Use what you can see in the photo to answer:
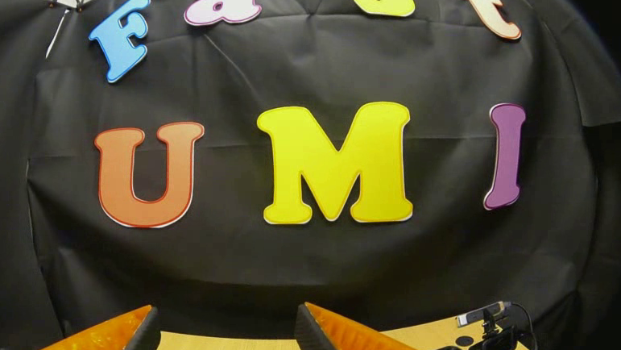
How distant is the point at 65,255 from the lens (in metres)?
0.41

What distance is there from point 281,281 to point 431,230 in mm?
337

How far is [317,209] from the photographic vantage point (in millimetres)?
483

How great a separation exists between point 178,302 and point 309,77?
621 mm

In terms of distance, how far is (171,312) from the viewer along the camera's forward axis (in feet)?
1.46

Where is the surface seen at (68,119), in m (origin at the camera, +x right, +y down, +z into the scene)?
(-0.589, -0.177, 0.412)

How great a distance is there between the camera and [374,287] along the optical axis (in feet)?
1.61

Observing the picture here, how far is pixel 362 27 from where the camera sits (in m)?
0.50

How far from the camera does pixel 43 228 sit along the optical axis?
1.279 ft

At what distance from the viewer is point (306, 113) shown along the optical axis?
0.48 meters

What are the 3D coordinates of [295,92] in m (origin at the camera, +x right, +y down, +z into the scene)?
(-0.023, -0.186, 0.488)

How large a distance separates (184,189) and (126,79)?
0.34m

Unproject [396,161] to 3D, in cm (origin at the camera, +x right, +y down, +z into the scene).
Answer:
(17.5, -3.1, 49.4)

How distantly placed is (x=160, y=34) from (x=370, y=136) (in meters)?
0.55

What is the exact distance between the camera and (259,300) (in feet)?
1.53

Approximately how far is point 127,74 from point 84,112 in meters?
0.16

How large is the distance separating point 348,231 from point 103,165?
556 millimetres

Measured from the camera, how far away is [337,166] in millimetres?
483
